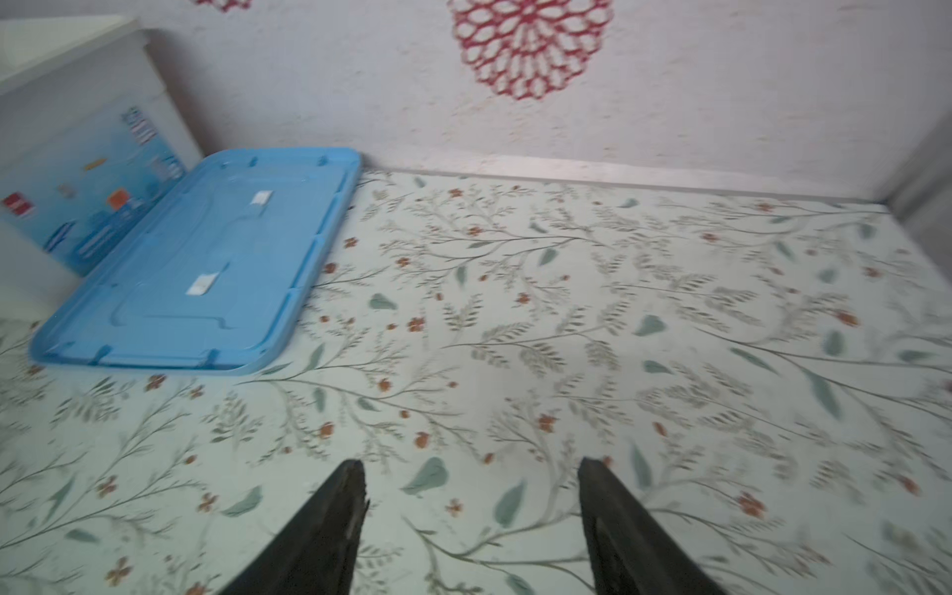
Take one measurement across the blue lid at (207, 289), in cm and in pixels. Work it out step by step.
Real size ≈ 34.0 cm
Endpoints: (132, 367), (344, 148)
Apparent size = √((344 - 132)² + (367 - 148)²) = 305 px
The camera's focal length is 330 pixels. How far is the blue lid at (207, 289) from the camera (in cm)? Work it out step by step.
Distance = focal length · real size / apparent size = 330 · 34.0 / 305 = 36.8 cm
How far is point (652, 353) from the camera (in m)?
0.285
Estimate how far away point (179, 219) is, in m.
0.425
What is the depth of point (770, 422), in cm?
24.7
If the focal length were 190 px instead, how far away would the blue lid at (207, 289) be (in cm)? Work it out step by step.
Distance = focal length · real size / apparent size = 190 · 34.0 / 305 = 21.2 cm
